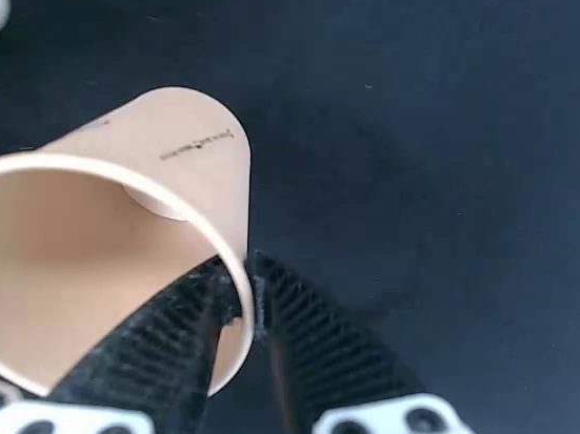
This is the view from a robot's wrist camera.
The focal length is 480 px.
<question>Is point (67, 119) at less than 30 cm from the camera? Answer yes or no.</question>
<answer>yes</answer>
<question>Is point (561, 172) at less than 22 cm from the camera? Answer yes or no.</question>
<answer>no</answer>
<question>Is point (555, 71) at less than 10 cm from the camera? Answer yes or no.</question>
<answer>no</answer>
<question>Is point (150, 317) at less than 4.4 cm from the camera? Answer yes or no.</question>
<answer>no</answer>
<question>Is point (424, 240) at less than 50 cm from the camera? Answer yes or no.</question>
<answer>yes</answer>
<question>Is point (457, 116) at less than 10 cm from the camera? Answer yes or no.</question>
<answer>no</answer>
